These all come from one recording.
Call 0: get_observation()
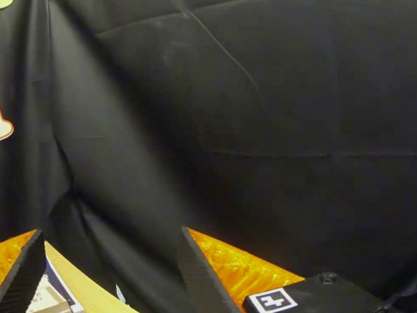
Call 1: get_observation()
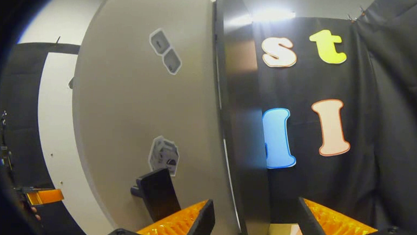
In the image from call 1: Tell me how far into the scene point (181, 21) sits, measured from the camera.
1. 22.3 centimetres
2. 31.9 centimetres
1
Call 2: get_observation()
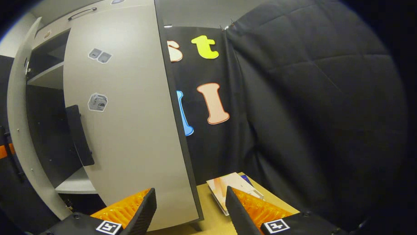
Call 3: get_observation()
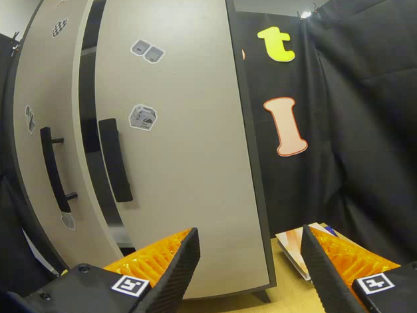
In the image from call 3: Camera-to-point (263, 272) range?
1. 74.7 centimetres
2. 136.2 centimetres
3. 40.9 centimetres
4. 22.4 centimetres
3
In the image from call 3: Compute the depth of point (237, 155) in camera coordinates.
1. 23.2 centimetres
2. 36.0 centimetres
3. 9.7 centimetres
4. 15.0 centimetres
2
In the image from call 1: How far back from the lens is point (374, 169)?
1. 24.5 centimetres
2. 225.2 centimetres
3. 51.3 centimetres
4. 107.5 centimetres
3
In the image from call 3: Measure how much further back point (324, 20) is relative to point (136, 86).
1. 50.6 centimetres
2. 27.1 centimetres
1
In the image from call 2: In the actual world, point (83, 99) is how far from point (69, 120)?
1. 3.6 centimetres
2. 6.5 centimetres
2
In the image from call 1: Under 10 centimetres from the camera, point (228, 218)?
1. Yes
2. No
2
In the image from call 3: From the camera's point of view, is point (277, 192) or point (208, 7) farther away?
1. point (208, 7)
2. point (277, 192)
2
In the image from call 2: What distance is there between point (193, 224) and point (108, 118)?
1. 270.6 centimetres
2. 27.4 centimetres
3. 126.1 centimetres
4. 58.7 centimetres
4
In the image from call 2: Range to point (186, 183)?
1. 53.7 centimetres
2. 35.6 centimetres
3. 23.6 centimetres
2
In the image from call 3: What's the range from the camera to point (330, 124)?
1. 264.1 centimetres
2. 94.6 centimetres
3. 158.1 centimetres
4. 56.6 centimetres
2
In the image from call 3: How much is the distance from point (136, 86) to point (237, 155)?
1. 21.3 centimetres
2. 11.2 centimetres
1
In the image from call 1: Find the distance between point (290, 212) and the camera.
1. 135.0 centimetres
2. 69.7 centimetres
2
